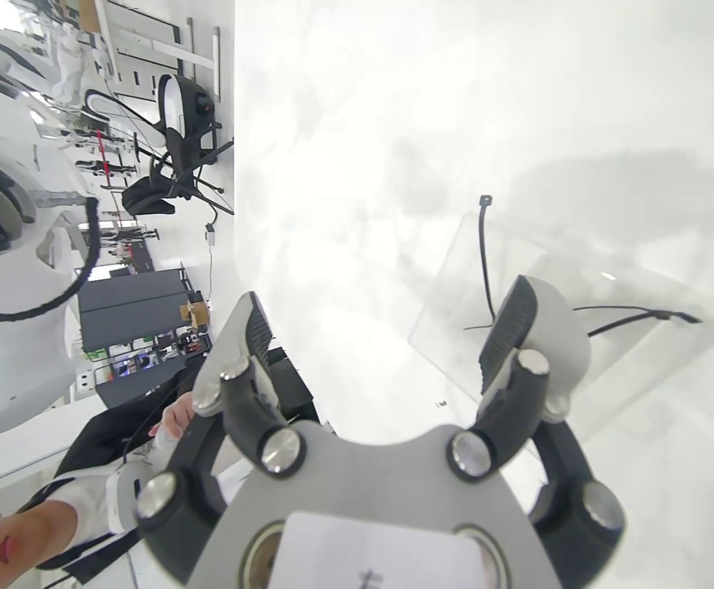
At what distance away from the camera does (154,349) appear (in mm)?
4123

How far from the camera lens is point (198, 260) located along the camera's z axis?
3831 millimetres

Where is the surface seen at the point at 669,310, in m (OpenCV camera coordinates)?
(0.126, 0.015, 0.107)

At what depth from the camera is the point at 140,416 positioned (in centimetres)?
75.6

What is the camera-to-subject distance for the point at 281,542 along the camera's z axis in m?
0.05

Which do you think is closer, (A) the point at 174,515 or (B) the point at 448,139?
(A) the point at 174,515

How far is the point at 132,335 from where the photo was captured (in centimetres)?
387.3

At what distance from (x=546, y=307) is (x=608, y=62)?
114mm

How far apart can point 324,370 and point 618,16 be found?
0.37 metres

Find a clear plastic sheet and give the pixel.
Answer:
(446, 318)

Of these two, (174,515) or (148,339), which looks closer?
(174,515)

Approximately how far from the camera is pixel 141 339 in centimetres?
402.8

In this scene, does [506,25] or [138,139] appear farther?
[138,139]

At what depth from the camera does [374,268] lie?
9.04 inches

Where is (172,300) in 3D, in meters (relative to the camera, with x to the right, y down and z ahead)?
(-3.560, 0.430, 4.289)

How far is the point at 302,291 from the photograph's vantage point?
334 mm

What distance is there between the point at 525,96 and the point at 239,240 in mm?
496

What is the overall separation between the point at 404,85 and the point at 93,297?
549.8cm
